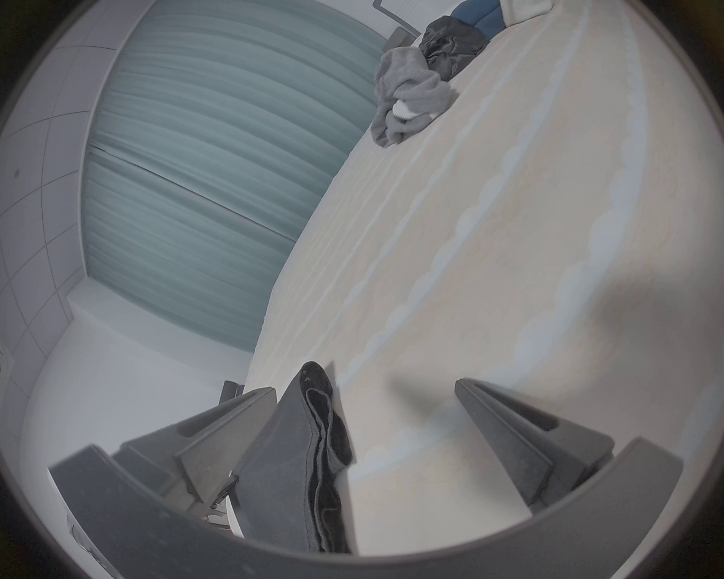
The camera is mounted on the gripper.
The spot at (235, 345) has a depth from the camera of 213.9 cm.
In the depth comparison of the spot at (305, 170) and the spot at (267, 404), the closer one is the spot at (267, 404).
The range from the camera to the spot at (331, 366) is 19.0 cm.
Measured from the camera, the spot at (367, 376) is 14.1 cm away.
Comparing the spot at (450, 379) and the spot at (335, 404), the smaller distance from the camera belongs to the spot at (450, 379).
